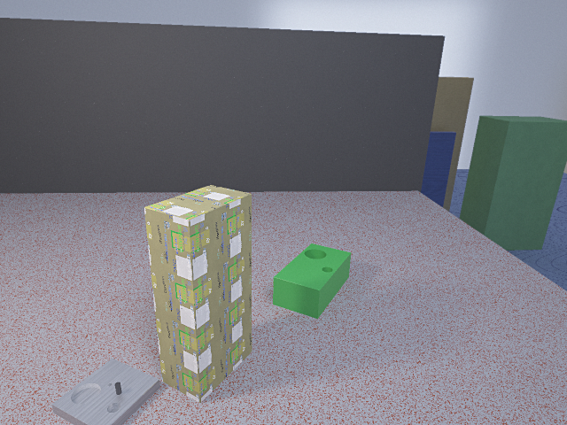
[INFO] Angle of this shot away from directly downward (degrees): 70
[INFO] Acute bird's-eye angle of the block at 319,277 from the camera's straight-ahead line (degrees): 27
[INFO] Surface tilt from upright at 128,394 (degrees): 90
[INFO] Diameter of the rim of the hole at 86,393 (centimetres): 3
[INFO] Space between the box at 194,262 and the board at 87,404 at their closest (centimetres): 1
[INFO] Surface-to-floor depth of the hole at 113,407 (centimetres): 1
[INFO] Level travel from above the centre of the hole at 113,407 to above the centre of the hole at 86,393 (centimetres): 5
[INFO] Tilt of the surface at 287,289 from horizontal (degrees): 90
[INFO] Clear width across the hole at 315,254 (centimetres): 5
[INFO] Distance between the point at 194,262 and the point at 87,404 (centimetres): 24
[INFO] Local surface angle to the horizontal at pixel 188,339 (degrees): 90
